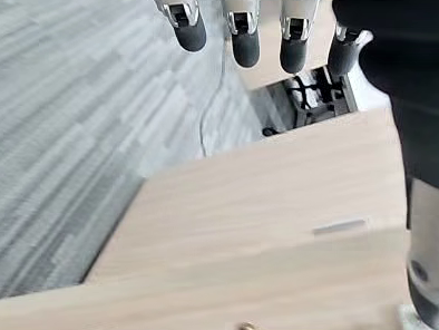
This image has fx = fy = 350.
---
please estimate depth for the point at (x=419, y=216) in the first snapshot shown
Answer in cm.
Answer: 7.3
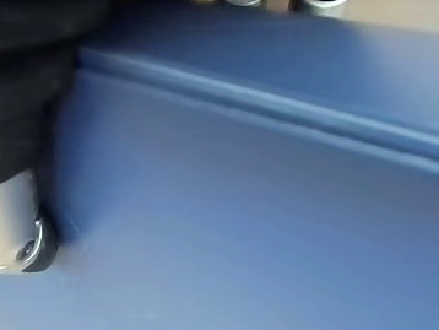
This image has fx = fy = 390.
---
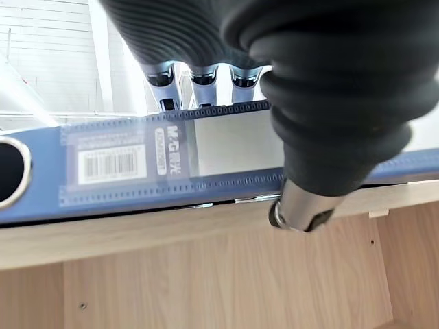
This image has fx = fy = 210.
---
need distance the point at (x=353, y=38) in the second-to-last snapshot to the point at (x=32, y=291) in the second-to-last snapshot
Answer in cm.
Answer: 11.0
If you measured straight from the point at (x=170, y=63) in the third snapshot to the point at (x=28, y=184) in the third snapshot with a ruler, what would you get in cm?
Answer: 8.0
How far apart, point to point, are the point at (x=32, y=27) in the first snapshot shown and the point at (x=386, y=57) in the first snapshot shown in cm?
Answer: 105.6
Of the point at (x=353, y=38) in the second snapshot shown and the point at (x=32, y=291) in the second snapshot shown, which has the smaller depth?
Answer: point at (x=353, y=38) in the second snapshot shown
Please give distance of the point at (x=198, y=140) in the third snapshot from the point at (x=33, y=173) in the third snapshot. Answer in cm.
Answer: 7.2
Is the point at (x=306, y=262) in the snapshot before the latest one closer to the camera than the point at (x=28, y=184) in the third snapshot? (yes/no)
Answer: yes
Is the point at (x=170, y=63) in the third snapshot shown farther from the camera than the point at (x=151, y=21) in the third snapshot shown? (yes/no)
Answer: yes
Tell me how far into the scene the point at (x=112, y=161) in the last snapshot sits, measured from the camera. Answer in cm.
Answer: 9.8
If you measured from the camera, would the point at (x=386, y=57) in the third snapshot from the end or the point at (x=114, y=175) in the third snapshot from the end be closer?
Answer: point at (x=386, y=57) in the third snapshot from the end
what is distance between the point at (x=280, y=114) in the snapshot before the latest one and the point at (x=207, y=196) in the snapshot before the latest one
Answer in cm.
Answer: 2.1
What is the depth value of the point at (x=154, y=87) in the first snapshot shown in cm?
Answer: 129.0
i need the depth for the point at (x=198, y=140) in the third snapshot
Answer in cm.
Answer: 10.2
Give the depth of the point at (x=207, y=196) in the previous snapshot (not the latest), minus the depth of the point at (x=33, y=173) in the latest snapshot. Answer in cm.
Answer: -2.0
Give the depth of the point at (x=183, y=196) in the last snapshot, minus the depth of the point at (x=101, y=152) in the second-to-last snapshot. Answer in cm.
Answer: 2.1
